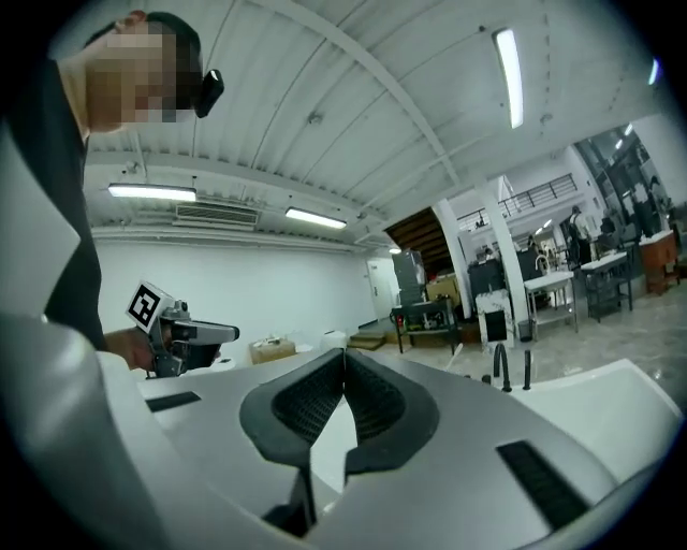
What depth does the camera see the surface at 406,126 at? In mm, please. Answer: 1494 mm
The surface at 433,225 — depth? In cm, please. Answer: 353.4 cm
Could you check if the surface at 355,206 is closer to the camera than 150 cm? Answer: No
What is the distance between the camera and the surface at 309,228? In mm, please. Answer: 3727 mm
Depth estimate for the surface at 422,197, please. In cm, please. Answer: 304.3 cm
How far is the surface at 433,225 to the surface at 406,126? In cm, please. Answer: 256.7 cm
